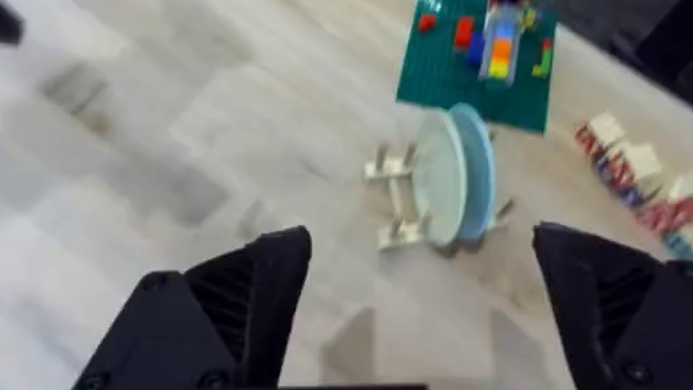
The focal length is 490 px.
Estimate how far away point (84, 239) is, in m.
0.419
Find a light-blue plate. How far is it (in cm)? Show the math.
Location: (464, 115)
Edges: (470, 107), (478, 239)
Size in the image = √((478 - 470)² + (239 - 107)²) = 132 px
True size ≈ 10.5 cm
Distance = focal length · true size / size in the image = 490 · 10.5 / 132 = 39.0 cm
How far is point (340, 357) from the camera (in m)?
0.418
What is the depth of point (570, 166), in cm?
50.8
